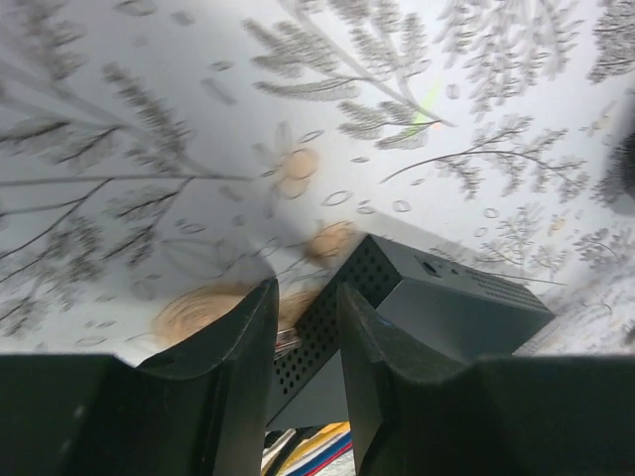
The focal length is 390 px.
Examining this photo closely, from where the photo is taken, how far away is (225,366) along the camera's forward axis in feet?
0.23

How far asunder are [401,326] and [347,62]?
0.344 ft

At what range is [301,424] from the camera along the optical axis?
19.0cm

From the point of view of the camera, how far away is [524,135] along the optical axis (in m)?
0.15

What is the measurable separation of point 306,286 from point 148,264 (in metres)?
0.06

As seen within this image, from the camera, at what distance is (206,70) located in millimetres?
90

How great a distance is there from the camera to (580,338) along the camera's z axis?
16.04 inches

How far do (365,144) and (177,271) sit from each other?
73 mm

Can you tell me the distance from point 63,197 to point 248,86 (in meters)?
0.05

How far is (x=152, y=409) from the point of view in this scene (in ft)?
0.13

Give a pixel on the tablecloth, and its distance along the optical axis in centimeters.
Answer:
(150, 149), 9.6 centimeters

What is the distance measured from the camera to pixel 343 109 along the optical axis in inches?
4.37

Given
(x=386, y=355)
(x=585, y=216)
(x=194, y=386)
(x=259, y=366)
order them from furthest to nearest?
(x=585, y=216) → (x=259, y=366) → (x=386, y=355) → (x=194, y=386)

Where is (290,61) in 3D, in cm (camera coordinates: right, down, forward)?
(-0.5, -4.5, 9.6)

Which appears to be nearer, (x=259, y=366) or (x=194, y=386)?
(x=194, y=386)

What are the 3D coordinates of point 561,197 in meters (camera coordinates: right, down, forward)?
(0.126, -0.022, 0.193)

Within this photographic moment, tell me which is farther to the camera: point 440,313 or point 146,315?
point 440,313

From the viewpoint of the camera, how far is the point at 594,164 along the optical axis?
0.18m
